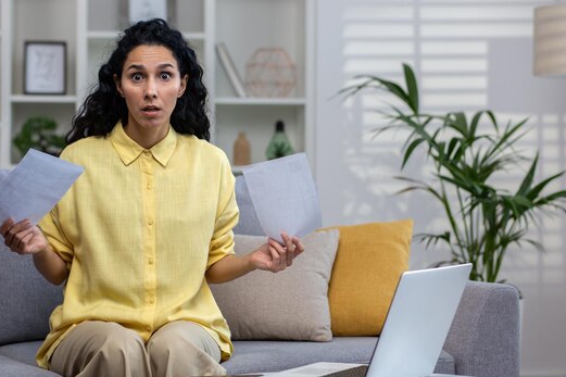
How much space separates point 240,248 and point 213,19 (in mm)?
1652

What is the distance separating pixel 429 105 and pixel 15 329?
2.28m

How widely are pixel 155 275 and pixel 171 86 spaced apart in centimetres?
45

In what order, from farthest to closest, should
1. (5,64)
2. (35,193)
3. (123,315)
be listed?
(5,64) > (123,315) > (35,193)

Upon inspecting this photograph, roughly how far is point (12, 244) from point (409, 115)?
2.30 metres

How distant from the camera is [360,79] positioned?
14.4ft

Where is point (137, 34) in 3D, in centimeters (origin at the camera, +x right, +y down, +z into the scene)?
(-35, -37, 248)

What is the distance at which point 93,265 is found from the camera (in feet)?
7.88

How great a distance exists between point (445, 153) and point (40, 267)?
203 cm

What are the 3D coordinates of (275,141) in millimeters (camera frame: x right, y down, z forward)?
(-33, -200, 4400)

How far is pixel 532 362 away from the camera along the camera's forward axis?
4.50 metres

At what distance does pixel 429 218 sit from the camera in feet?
14.5

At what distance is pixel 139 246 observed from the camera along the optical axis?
2.42 metres

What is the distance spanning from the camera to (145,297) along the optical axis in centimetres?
240

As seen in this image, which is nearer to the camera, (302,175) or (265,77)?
(302,175)

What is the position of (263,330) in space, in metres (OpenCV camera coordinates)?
(-0.05, 0.39, 2.85)

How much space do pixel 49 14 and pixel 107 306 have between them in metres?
2.44

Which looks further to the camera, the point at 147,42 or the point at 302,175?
the point at 147,42

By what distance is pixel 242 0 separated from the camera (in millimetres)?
4575

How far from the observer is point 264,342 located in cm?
283

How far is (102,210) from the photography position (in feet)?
7.99

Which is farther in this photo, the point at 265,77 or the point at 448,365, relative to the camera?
the point at 265,77

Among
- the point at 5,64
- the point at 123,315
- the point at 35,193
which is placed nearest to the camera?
the point at 35,193
